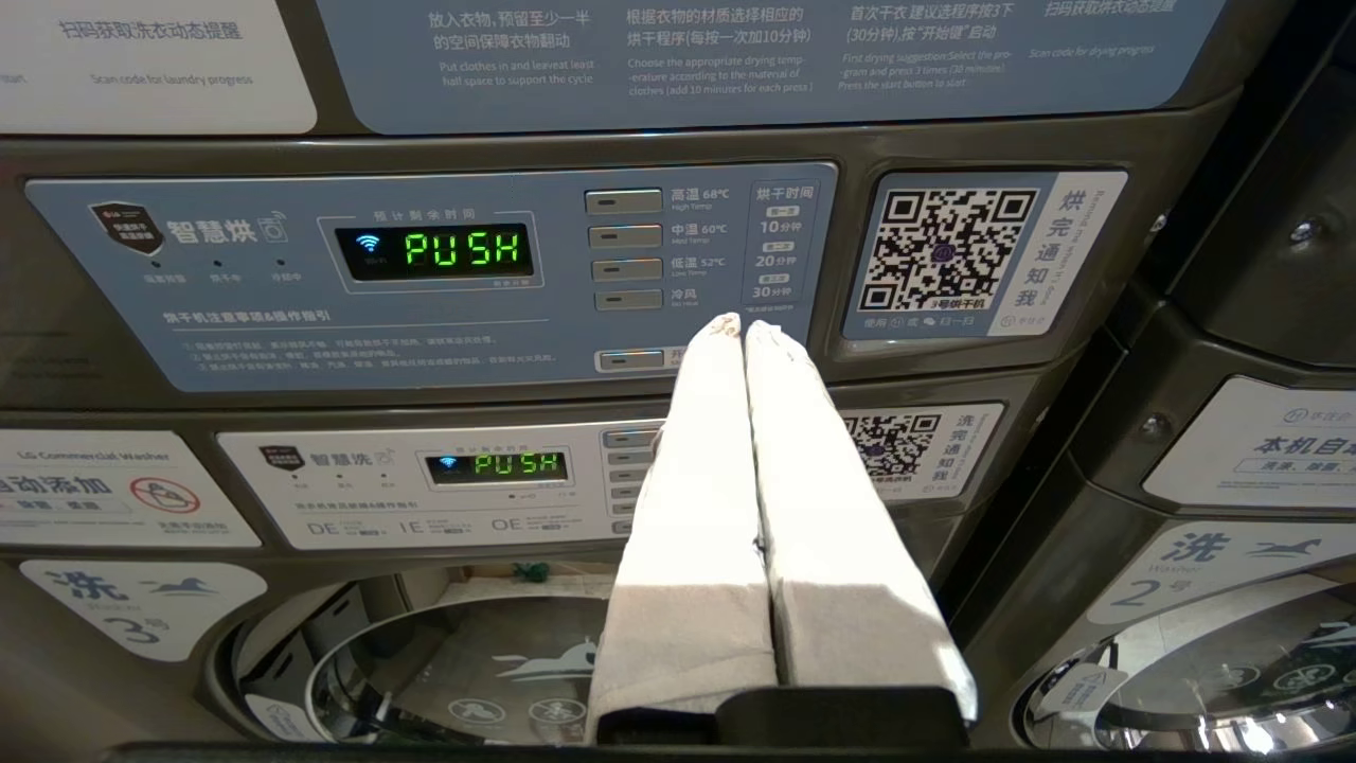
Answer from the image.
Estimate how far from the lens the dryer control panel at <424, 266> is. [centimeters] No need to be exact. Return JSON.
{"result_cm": 27}
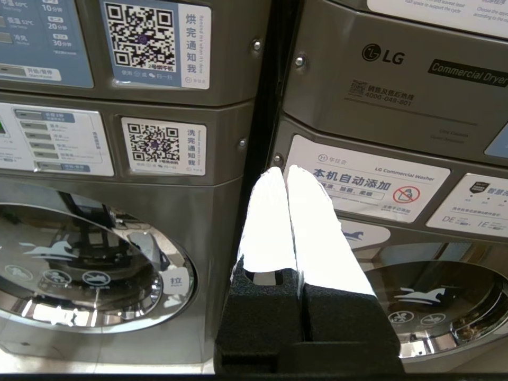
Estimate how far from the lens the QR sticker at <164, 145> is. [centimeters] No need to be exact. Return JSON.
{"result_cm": 44}
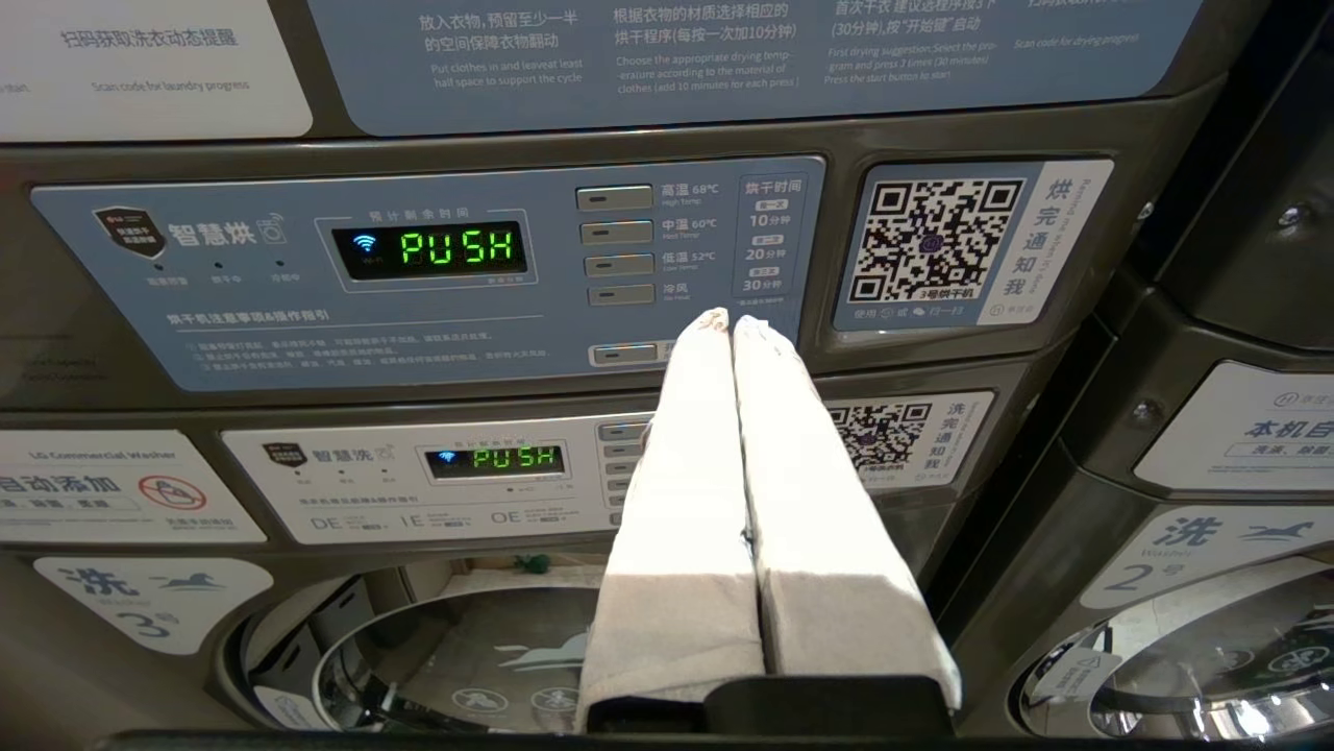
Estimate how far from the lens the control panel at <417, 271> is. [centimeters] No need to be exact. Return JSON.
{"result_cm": 27}
